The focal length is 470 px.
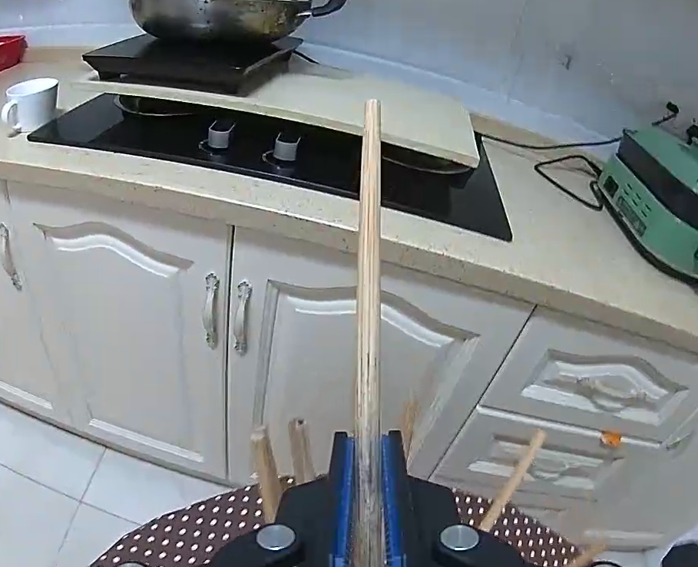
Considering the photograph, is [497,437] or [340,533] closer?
[340,533]

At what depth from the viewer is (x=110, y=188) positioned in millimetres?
558

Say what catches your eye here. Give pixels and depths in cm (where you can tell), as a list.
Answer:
- wok [210,11]: 59.9 cm
- wooden chopstick [368,283]
- kitchen counter [557,254]: 62.1 cm
- green appliance [676,208]: 62.8 cm
- hob [286,149]: 62.4 cm
- white mug [33,104]: 60.2 cm

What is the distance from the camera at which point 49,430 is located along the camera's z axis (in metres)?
1.021

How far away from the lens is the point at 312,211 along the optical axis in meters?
0.564

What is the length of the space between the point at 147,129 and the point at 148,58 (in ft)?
0.372

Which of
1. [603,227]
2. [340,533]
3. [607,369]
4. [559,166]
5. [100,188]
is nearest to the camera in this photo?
[340,533]

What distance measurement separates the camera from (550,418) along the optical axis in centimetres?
70.6

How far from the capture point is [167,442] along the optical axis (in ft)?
3.042

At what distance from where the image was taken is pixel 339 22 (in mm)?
918

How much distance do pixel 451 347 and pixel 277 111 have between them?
0.405m

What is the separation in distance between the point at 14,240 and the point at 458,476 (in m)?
0.910

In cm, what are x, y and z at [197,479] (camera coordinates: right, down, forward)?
(-36.9, 46.2, 102.8)

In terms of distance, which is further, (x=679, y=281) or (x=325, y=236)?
(x=679, y=281)

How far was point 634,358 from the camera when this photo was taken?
0.608 meters

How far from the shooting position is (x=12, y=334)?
2.630 feet

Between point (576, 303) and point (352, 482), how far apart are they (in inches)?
21.44

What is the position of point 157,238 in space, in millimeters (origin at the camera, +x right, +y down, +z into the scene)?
(-260, -65, 609)
